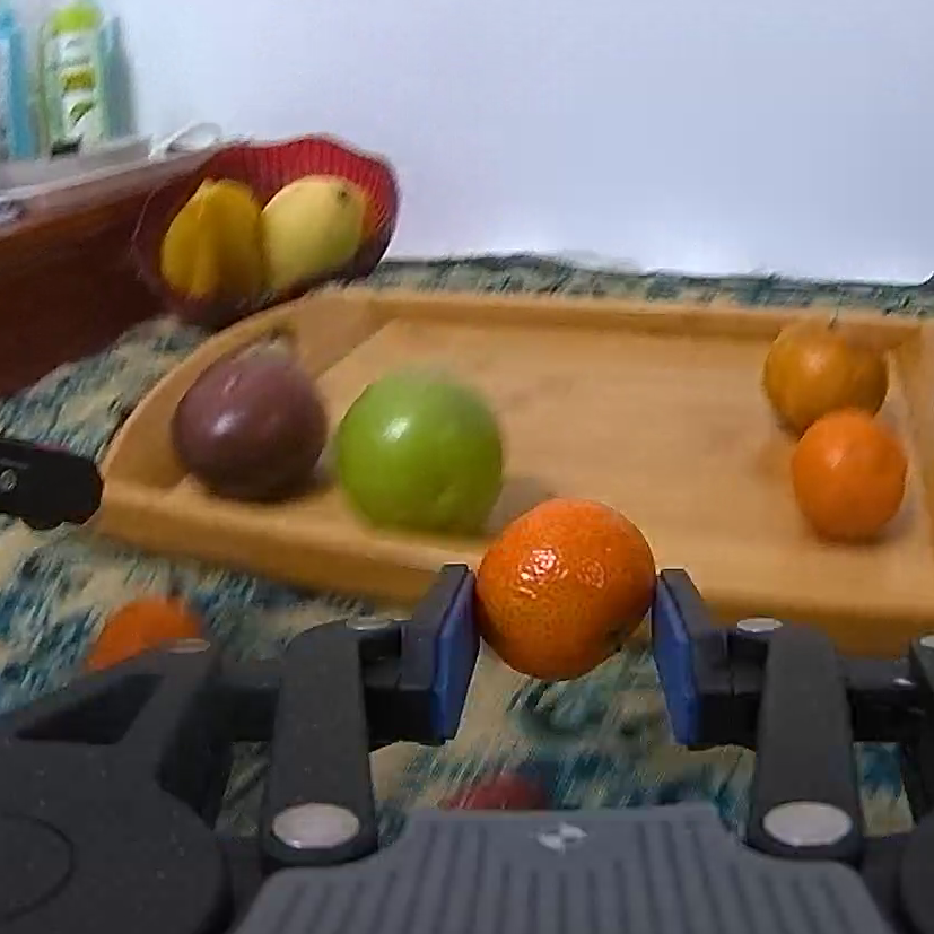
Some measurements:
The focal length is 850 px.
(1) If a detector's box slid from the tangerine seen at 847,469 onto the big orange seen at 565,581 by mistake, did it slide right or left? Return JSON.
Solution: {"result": "left"}
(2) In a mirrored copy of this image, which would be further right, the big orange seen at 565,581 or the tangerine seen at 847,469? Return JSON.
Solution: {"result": "the big orange"}
